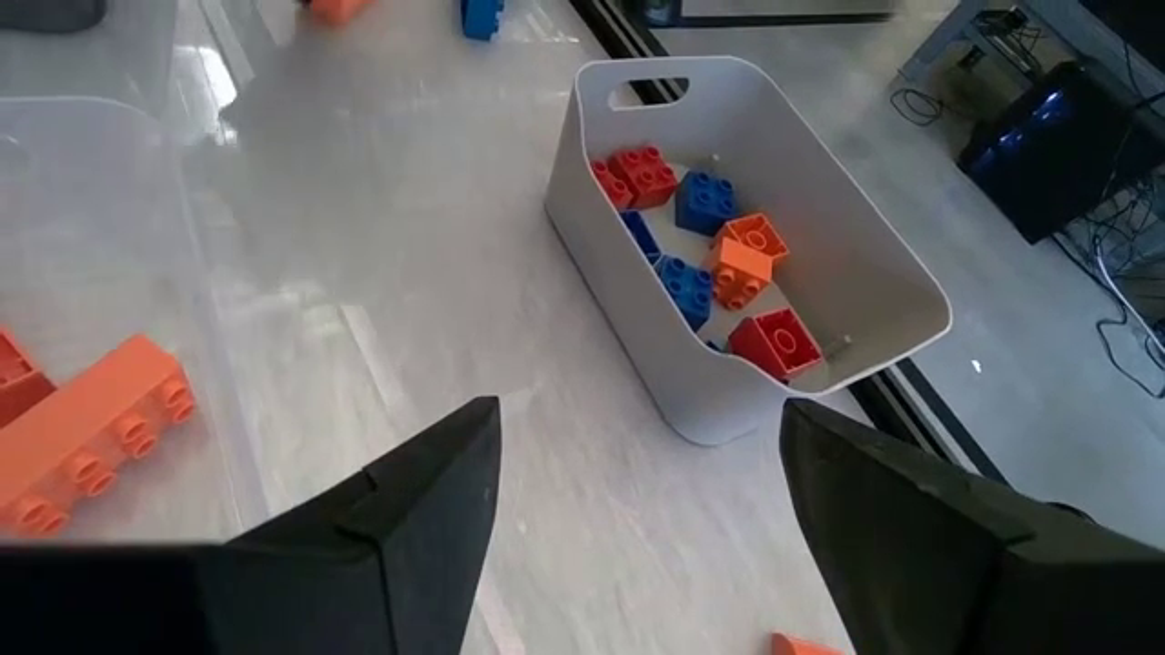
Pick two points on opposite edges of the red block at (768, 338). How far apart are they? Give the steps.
Real size ≈ 3.3 cm
Edge pixels: (757, 316), (789, 375)
Size in the image = √((789 - 757)² + (375 - 316)²) = 67 px
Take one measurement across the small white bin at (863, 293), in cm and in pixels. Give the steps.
Real size ≈ 15.4 cm
Edge pixels: (596, 296), (835, 160)
Size in the image = √((835 - 596)² + (296 - 160)²) = 275 px
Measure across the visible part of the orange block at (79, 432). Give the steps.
Real size ≈ 3.1 cm
Edge pixels: (49, 397), (116, 474)
Size in the image = √((116 - 49)² + (474 - 397)²) = 102 px
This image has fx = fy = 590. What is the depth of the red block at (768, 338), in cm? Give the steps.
Distance from the camera = focal length × real size / size in the image = 590 × 3.3 / 67 = 29.1 cm
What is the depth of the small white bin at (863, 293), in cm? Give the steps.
Distance from the camera = focal length × real size / size in the image = 590 × 15.4 / 275 = 33.0 cm
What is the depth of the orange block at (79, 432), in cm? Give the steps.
Distance from the camera = focal length × real size / size in the image = 590 × 3.1 / 102 = 17.9 cm
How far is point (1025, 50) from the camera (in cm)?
237.8
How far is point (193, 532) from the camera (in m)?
0.209
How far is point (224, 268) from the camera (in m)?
0.264
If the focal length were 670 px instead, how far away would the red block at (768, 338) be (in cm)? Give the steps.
Distance from the camera = focal length × real size / size in the image = 670 × 3.3 / 67 = 33.0 cm
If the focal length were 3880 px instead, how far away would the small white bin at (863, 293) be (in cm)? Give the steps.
Distance from the camera = focal length × real size / size in the image = 3880 × 15.4 / 275 = 217.3 cm
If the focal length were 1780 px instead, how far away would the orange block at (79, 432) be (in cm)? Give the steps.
Distance from the camera = focal length × real size / size in the image = 1780 × 3.1 / 102 = 54.1 cm
